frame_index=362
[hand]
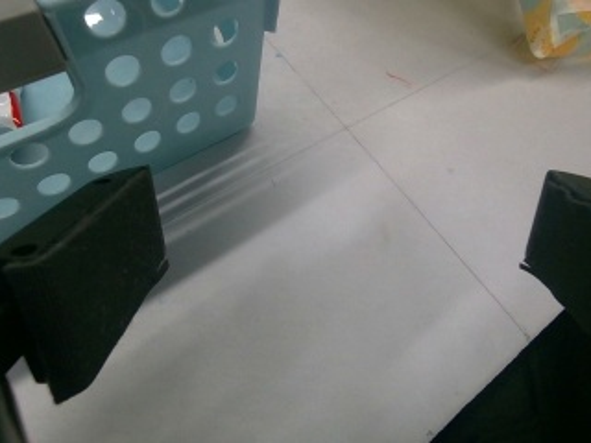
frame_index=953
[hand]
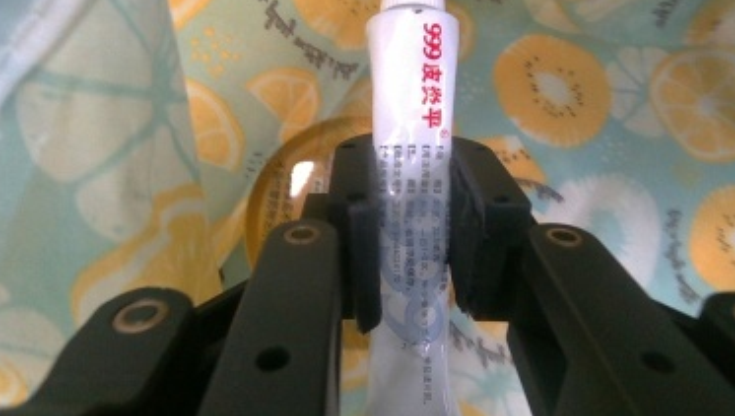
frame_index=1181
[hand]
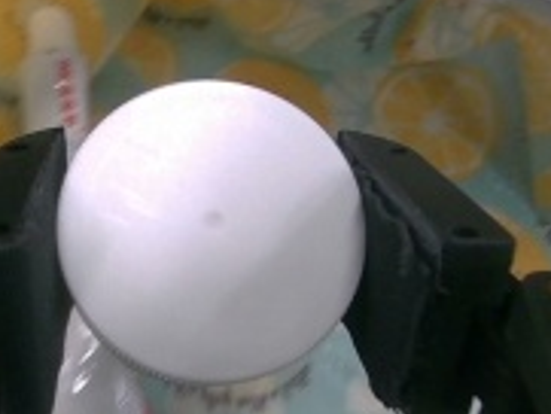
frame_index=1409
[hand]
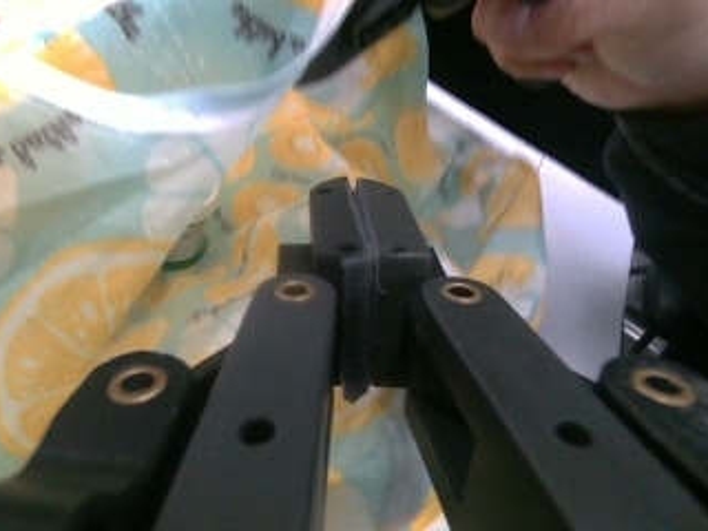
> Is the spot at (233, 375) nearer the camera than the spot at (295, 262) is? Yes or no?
yes
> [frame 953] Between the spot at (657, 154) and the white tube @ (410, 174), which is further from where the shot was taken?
the spot at (657, 154)
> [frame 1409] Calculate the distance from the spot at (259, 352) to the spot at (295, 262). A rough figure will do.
~3 cm
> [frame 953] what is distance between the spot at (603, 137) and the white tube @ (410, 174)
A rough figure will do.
~11 cm
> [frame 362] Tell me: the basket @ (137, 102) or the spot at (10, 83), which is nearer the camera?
the spot at (10, 83)
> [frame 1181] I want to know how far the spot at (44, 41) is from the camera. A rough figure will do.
~19 cm
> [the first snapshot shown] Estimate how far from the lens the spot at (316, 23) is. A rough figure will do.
~20 cm
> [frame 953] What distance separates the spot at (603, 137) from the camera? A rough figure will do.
~16 cm
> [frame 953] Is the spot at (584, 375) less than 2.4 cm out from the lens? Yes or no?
no
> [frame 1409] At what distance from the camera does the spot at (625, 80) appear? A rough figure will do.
~19 cm
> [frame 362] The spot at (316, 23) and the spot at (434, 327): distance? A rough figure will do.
~16 cm
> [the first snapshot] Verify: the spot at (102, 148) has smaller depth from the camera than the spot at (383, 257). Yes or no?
yes
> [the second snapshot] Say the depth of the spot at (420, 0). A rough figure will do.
~9 cm
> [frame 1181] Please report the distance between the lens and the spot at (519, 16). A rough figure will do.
~22 cm
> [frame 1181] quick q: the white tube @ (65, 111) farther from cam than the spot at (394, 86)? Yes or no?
no
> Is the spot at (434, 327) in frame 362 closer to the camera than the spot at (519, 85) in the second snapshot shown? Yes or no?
yes
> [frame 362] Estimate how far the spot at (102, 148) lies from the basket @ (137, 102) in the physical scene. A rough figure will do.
~2 cm
